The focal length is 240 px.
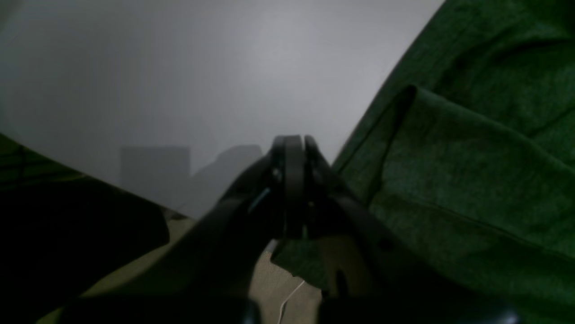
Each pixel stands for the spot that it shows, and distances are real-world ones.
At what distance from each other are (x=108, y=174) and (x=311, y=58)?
167 millimetres

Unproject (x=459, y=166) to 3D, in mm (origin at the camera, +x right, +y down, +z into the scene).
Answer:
(109, 1, 157)

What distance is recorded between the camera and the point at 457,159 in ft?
0.514

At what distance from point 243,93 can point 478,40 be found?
0.501 ft

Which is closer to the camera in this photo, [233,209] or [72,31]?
[233,209]

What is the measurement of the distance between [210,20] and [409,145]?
0.512 feet

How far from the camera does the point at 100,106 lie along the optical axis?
174 millimetres

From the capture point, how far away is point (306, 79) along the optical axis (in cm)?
16.2

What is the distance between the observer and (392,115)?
0.159 m

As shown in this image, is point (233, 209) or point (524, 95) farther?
point (524, 95)

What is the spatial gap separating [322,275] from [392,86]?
13.6cm

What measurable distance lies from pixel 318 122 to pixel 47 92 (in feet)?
0.651

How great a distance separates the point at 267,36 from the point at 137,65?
0.093m

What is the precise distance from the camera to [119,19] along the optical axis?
0.167 metres

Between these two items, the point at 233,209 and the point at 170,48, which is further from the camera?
the point at 170,48

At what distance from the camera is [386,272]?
0.178 ft

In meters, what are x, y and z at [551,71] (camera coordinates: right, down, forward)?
(0.165, -0.059, 0.151)

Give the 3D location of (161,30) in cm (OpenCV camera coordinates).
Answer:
(-8.9, -9.2, 16.6)

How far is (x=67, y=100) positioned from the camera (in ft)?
0.574

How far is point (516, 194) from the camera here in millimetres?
156

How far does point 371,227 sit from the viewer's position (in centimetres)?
6.8
